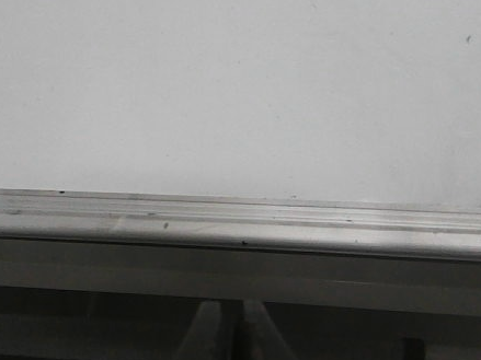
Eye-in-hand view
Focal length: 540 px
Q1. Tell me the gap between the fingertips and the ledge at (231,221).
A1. About 11.1 cm

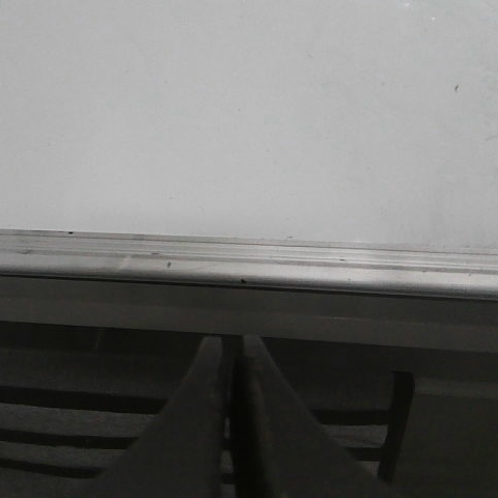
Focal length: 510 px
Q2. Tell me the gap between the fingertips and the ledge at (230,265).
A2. About 11.0 cm

